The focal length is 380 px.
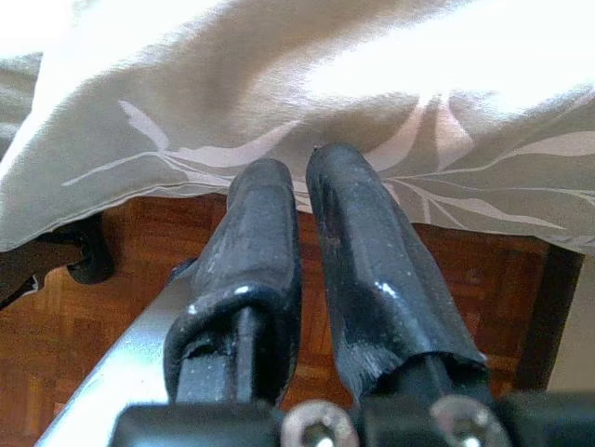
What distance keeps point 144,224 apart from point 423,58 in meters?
0.646

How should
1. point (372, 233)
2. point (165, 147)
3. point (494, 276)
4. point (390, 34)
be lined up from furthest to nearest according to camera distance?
point (494, 276), point (165, 147), point (390, 34), point (372, 233)

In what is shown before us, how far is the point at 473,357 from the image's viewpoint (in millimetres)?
65

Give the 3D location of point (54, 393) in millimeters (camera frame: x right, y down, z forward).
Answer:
(-467, 340, 720)

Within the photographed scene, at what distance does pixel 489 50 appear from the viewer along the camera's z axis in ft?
0.275

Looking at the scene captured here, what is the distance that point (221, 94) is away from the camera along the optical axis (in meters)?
0.092

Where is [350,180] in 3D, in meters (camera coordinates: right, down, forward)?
(0.012, -0.008, 0.081)

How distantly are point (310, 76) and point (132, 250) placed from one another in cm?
65.0

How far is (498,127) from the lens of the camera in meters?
0.091

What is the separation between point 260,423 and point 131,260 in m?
0.683

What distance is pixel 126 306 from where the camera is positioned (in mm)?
681

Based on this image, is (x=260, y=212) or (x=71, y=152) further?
(x=71, y=152)

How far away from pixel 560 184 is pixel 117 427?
12.9 cm

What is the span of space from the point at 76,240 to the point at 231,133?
0.625m

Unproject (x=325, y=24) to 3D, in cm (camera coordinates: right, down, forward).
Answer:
(0.7, -4.4, 8.5)

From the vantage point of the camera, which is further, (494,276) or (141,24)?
(494,276)

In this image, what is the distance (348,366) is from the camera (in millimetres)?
69

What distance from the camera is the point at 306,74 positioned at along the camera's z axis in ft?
0.302

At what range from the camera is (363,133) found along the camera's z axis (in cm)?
9.9

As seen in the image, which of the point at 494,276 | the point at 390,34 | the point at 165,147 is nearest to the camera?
the point at 390,34

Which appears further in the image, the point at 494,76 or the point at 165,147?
the point at 165,147

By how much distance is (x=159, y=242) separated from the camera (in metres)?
0.664

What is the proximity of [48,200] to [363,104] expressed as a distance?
12.3cm
